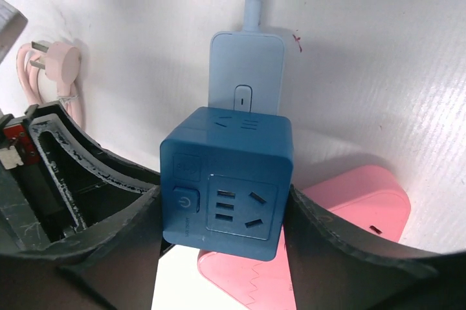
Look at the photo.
Query: How far would the fingers have to move in a straight line to touch the plug at pixel (x=227, y=150)?
(A) 1.7 centimetres (B) 0.8 centimetres (C) 0.4 centimetres (D) 3.7 centimetres
Result: (D)
